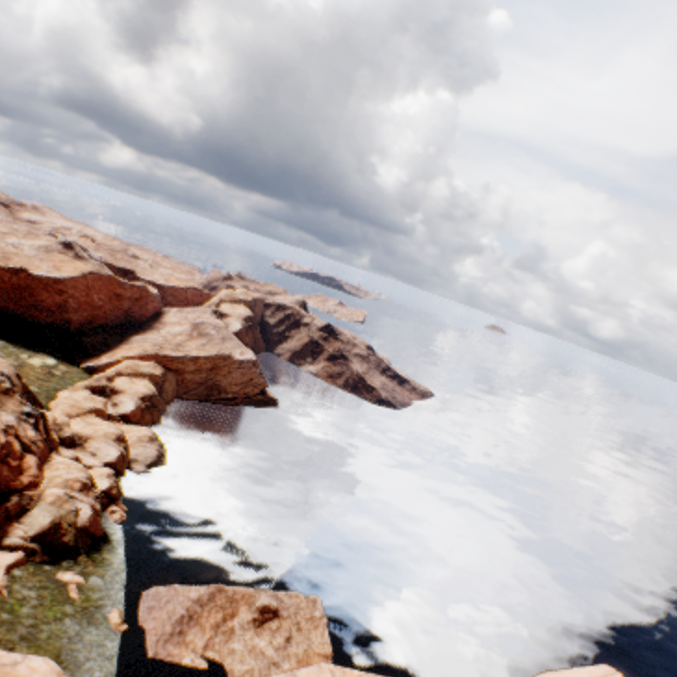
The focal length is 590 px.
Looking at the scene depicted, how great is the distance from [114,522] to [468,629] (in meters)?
31.2

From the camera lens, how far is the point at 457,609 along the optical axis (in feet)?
166

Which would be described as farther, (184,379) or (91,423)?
(184,379)

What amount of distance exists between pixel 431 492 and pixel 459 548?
13.4m

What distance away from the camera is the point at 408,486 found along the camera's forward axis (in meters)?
75.1

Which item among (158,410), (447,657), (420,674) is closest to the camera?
(420,674)

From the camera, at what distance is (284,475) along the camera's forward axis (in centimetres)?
6658

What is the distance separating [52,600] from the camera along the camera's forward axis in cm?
3493

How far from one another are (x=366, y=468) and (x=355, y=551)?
22206mm

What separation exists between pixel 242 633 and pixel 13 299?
57350mm

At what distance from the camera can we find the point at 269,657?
36.9m

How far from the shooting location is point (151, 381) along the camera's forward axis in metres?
72.7

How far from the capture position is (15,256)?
267 ft

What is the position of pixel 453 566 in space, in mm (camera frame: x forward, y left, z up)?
(58013, -11836, -23744)

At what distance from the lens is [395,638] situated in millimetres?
43655

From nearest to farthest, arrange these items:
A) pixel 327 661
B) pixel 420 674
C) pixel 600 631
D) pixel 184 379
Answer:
pixel 327 661, pixel 420 674, pixel 600 631, pixel 184 379

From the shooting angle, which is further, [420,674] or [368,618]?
[368,618]

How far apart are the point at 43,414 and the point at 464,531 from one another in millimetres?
46419

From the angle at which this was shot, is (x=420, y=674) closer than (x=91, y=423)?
Yes

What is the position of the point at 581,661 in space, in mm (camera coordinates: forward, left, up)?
(48429, -21417, -28596)

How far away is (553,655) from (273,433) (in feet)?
143

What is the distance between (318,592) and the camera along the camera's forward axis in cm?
4658

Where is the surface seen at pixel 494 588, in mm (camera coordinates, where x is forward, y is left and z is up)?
(56106, -15599, -25310)
